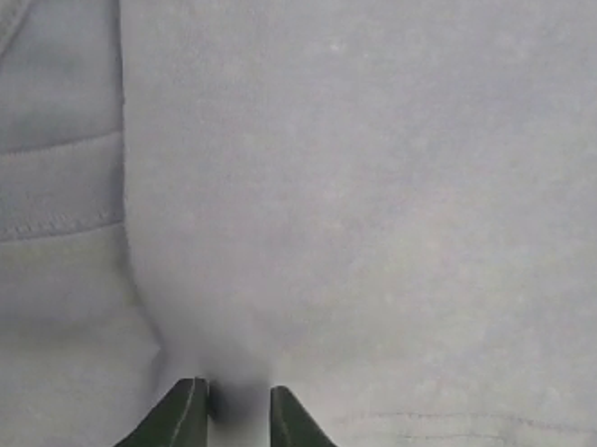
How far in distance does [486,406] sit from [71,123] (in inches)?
4.69

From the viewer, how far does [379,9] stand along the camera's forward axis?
0.473ft

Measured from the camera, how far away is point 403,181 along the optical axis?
0.509 ft

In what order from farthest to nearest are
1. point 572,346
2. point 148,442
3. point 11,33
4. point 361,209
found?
point 572,346, point 361,209, point 11,33, point 148,442

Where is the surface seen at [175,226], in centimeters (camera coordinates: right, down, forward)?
(-2.6, 0.1, 14.7)

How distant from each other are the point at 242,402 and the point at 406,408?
0.136 feet

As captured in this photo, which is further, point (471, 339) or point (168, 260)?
point (471, 339)

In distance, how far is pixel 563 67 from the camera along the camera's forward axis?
0.511 ft

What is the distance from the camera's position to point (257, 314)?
6.20 inches

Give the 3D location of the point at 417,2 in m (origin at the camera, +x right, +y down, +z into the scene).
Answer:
(0.023, -0.042, 0.145)

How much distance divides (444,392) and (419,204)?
49 mm

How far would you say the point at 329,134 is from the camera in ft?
0.49

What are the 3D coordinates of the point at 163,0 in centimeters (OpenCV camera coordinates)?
(-2.5, -4.1, 13.6)

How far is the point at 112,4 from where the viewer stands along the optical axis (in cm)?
13.7

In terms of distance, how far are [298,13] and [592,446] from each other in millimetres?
134

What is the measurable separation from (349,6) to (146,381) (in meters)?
0.09

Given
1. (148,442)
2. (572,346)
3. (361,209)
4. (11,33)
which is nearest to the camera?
(148,442)

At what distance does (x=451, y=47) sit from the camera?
0.15 metres

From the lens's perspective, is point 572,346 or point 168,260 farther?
point 572,346

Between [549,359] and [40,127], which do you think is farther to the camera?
[549,359]

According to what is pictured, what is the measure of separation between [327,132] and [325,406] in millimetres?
66

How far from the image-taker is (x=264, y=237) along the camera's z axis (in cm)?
15.2

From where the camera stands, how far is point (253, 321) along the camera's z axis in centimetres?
15.8
